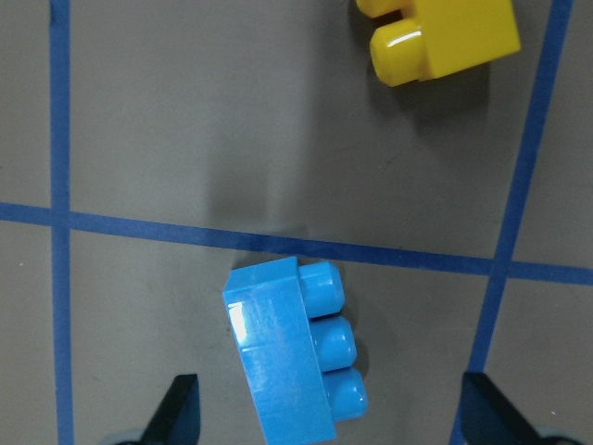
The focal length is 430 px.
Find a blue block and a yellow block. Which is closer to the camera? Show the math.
Blue block: at (297, 357), depth: about 20.8 cm
Yellow block: at (443, 37), depth: about 17.6 cm
Compare the depths: 17.6 < 20.8
Closer to the camera: yellow block
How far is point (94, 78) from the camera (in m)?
0.205
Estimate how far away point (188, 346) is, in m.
0.243
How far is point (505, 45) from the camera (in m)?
0.176
